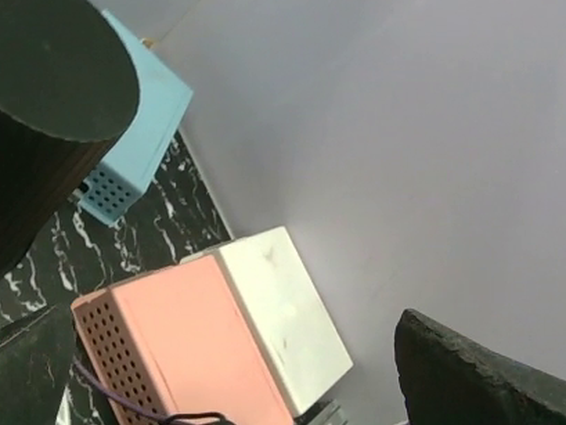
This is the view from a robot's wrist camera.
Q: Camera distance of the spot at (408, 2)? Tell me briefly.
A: In camera coordinates, the spot at (408, 2) has a depth of 807 mm.
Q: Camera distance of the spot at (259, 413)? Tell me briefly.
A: In camera coordinates, the spot at (259, 413) has a depth of 699 mm.
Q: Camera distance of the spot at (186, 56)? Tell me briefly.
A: In camera coordinates, the spot at (186, 56) has a depth of 1014 mm.
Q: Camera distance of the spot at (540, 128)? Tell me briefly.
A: In camera coordinates, the spot at (540, 128) has a depth of 743 mm.
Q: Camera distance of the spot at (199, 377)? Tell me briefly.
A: In camera coordinates, the spot at (199, 377) has a depth of 648 mm.
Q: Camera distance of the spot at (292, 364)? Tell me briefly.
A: In camera coordinates, the spot at (292, 364) has a depth of 792 mm.
